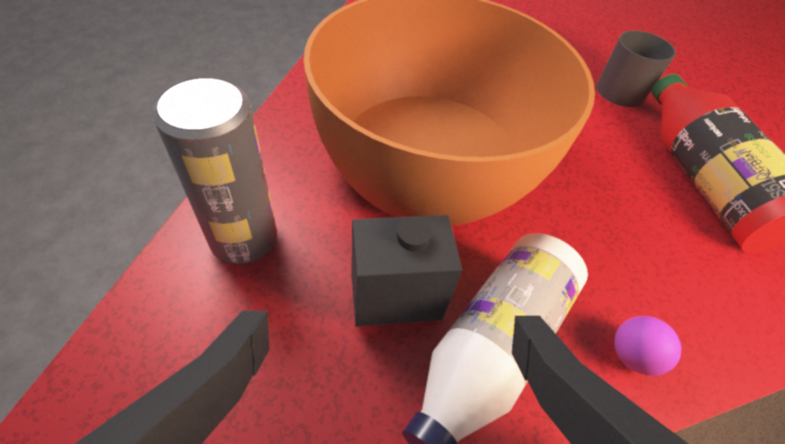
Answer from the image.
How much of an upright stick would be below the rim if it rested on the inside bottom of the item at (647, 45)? 2.2 inches
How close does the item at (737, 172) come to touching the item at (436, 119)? 5.0 inches
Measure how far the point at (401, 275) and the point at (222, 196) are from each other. 4.8 inches
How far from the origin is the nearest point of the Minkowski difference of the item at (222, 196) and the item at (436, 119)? 2.0 inches
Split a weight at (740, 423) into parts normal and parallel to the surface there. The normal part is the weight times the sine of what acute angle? 0°
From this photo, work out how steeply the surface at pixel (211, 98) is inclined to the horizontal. 0°
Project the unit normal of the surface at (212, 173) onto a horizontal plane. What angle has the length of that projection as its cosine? 0°
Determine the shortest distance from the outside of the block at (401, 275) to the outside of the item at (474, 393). 0.4 inches
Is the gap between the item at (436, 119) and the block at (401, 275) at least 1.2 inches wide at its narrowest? nope
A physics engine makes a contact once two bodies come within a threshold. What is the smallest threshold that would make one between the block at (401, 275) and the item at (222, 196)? 2.6 inches
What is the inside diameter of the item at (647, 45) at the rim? 2.2 inches
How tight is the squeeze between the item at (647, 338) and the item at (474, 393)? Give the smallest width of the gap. 1.4 inches
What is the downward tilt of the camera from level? 52°
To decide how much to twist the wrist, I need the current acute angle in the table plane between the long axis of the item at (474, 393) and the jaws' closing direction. 53°
